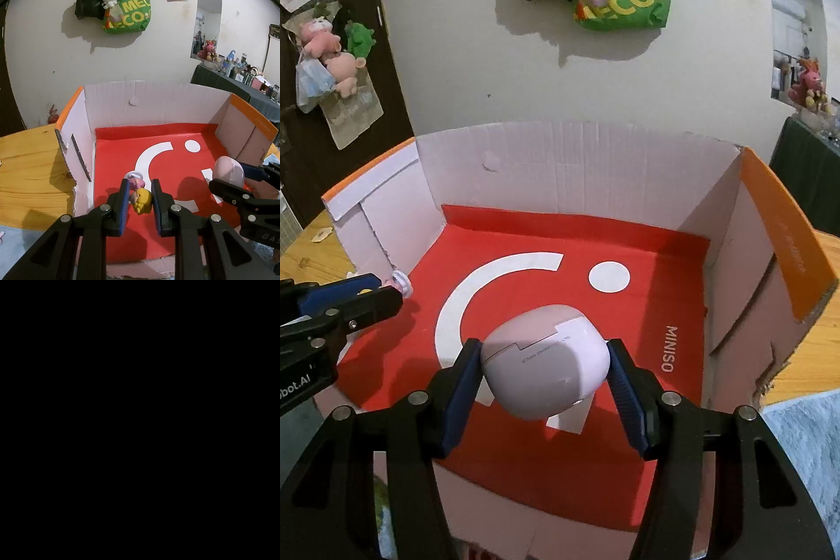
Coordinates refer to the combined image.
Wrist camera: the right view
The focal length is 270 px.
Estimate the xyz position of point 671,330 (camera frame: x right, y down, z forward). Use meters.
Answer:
(0.075, 0.034, 0.170)

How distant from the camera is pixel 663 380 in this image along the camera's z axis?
0.146 meters

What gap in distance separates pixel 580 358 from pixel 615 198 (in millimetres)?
134

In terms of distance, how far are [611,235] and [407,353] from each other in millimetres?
181

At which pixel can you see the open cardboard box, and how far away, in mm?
(589, 179), 188 mm

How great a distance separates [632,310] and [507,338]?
0.107 metres

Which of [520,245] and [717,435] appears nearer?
[717,435]

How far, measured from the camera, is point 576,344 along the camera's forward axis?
0.100m

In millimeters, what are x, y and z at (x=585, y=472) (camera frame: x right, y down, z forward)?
(15, 98, 113)

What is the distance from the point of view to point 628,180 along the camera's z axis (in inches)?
7.05

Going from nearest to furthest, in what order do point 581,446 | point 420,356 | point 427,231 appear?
point 581,446 → point 420,356 → point 427,231

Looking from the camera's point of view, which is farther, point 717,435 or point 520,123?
point 520,123

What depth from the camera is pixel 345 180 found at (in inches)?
5.75

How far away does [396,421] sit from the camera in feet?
0.191

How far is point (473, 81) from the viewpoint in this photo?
96.0 centimetres

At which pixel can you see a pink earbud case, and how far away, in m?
(545, 360), 0.096 m

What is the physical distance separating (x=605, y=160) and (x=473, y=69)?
1.207 metres

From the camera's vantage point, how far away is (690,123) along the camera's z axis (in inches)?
34.64

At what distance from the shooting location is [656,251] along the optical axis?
0.210 metres
